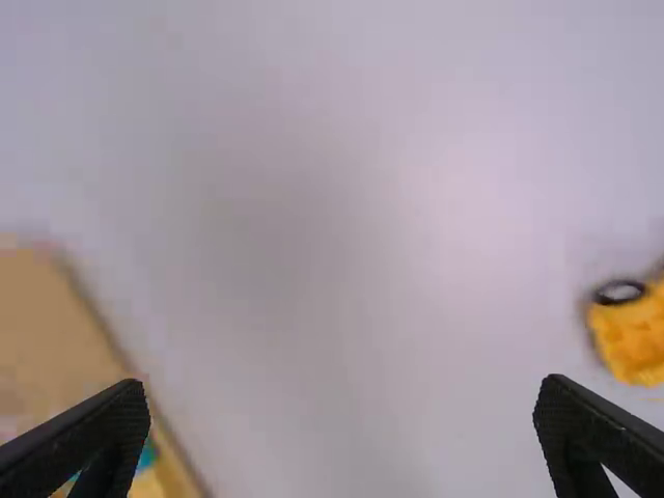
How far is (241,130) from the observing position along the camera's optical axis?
0.849 ft

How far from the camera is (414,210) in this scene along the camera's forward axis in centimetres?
26.2

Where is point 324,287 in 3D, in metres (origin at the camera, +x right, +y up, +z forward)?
(-0.011, -0.023, 0.273)

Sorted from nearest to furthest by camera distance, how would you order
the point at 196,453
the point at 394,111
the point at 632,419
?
the point at 632,419
the point at 394,111
the point at 196,453

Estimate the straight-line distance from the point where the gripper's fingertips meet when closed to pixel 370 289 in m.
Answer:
0.178

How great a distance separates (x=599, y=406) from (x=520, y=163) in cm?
20.9

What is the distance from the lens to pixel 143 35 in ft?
0.828

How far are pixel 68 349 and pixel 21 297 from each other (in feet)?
0.158

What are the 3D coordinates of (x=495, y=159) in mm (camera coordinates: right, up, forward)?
(97, 59, 254)

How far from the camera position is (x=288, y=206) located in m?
0.265

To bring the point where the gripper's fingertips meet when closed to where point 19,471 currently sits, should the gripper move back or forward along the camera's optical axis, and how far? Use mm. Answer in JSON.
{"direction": "back", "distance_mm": 36}

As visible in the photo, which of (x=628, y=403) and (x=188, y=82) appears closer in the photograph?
(x=188, y=82)

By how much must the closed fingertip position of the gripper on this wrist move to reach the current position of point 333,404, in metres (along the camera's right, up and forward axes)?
(-0.006, -0.073, 0.192)

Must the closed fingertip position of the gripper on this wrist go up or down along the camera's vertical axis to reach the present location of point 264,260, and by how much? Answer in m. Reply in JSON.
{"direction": "up", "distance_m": 0.029}

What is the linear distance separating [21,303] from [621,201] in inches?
16.10

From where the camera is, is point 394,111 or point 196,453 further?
point 196,453

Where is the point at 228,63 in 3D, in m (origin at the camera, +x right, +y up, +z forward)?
(-0.070, 0.119, 0.252)

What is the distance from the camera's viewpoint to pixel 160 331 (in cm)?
28.4

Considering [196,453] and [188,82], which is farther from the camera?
[196,453]

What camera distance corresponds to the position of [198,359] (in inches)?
11.25

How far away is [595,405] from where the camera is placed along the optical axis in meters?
0.075

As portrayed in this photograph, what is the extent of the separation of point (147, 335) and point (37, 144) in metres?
0.147

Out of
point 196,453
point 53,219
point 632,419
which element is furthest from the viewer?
point 196,453

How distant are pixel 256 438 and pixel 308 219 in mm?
165

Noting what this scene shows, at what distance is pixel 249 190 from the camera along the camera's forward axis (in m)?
0.265

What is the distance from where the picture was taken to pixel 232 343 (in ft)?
0.928

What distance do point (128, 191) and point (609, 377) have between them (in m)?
0.349
